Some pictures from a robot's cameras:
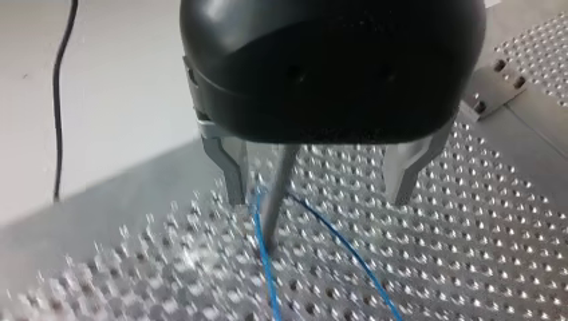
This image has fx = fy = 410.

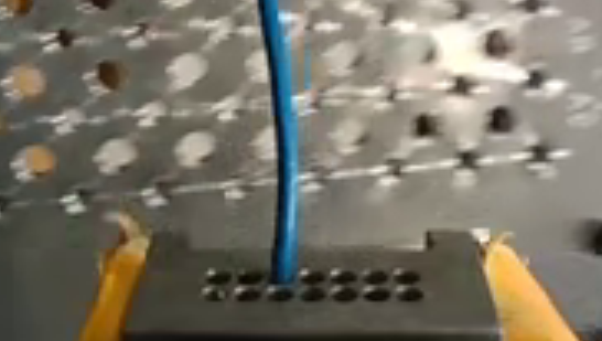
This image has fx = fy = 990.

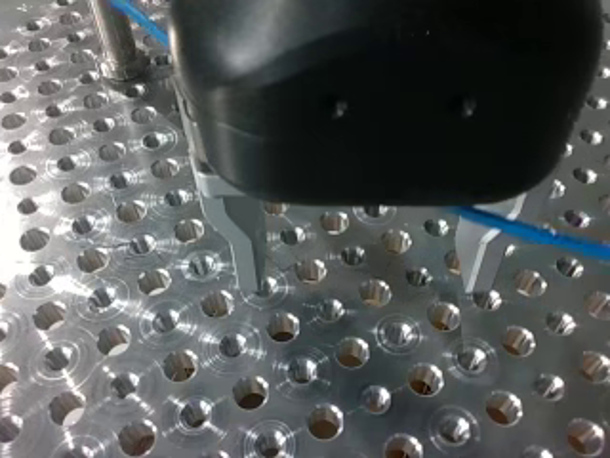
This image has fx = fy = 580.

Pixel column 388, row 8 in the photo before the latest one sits 25 cm from the camera.
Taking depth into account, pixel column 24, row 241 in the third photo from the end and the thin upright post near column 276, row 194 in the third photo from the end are 19 cm apart.
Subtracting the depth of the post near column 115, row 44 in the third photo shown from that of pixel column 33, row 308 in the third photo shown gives -5 cm.
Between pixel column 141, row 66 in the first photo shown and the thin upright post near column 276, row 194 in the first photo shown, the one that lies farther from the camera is pixel column 141, row 66 in the first photo shown.
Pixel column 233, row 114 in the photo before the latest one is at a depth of 25 cm.
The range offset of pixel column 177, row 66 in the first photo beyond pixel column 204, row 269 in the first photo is 11 cm.
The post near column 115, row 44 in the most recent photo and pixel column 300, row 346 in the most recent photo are 13 cm apart.
